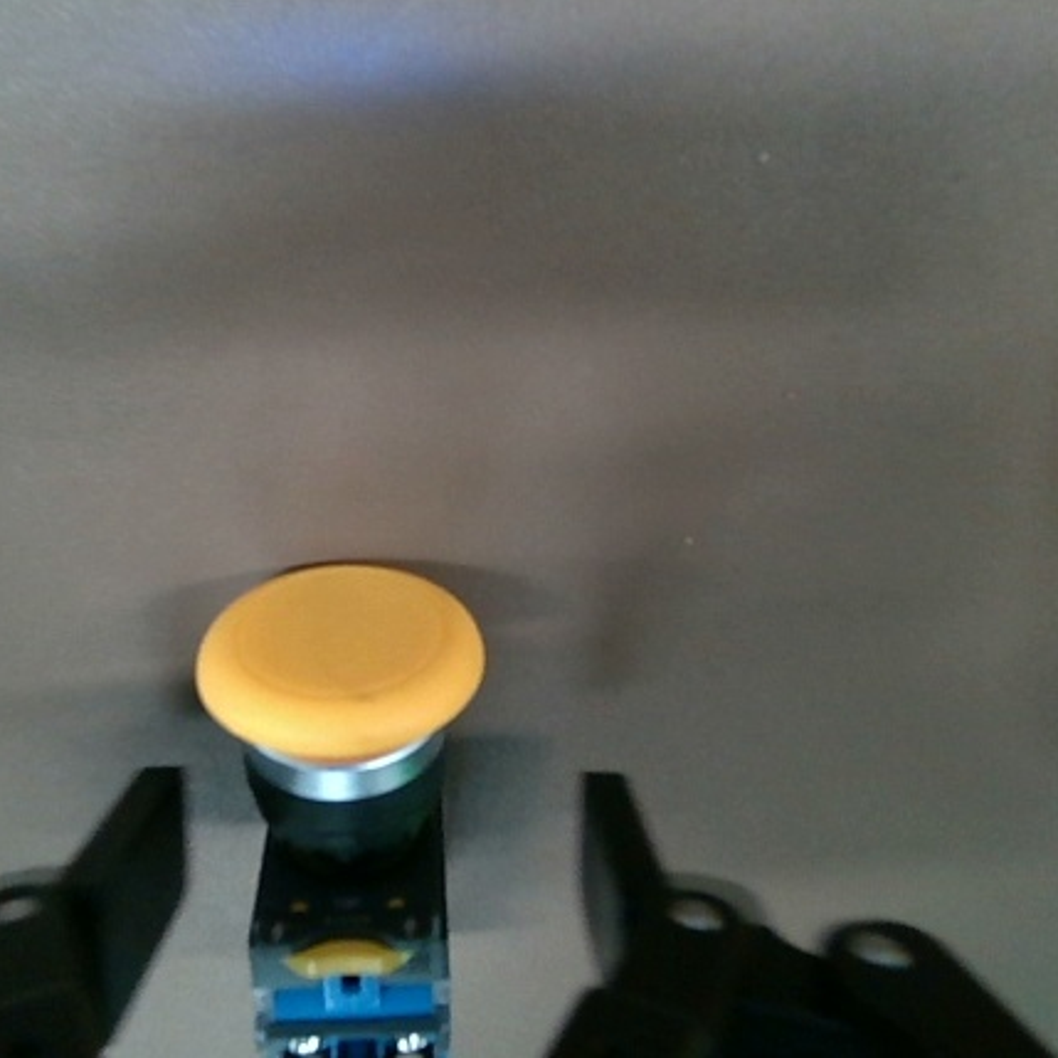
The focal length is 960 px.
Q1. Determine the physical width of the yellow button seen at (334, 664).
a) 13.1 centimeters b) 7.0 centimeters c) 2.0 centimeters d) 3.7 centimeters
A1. d)

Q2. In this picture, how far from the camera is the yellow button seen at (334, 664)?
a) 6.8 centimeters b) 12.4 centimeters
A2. b)

